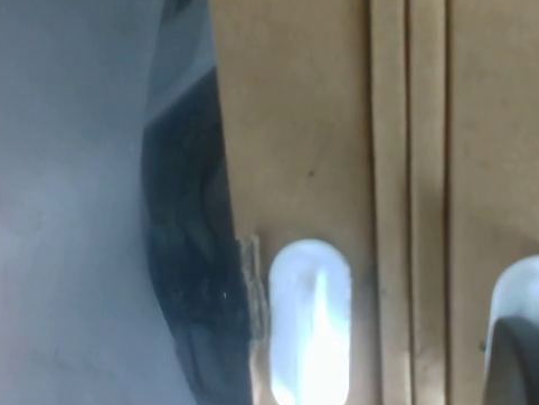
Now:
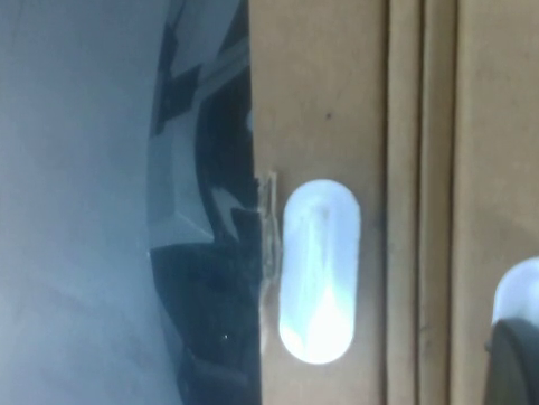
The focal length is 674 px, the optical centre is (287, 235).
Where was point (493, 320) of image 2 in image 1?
moved
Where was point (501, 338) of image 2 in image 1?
on the gripper
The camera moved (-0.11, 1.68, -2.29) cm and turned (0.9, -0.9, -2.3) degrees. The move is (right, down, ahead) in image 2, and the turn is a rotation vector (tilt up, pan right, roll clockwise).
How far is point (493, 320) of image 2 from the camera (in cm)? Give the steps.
Same point in image 1: it moved, so can't triangulate
Depth ≈ 11.8 cm
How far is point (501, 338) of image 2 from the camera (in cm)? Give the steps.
Same point in image 1: it moves with the camera, so can't triangulate
Depth ≈ 10.9 cm
